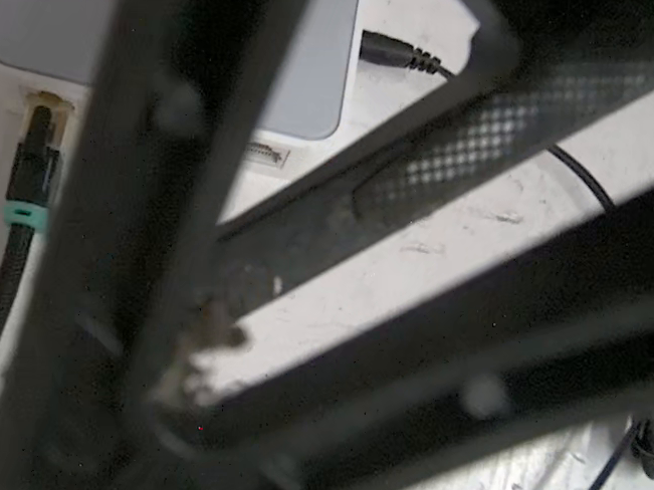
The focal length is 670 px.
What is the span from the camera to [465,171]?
0.086 meters

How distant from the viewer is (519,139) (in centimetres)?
8.7

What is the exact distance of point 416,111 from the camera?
0.296 feet

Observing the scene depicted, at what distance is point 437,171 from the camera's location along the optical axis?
0.280ft

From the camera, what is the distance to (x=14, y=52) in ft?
0.555

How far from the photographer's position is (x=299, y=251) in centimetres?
8.3

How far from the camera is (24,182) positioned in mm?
169

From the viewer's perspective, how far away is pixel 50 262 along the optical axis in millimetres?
39
